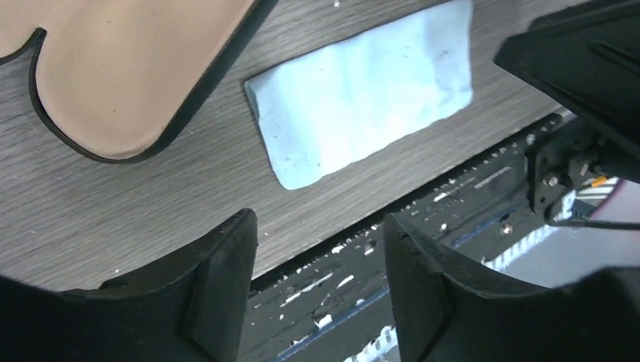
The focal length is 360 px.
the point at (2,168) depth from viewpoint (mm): 141
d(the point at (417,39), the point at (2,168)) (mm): 204
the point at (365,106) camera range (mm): 203
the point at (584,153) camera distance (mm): 310
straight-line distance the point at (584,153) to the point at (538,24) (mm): 173
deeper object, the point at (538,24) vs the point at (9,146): point at (538,24)
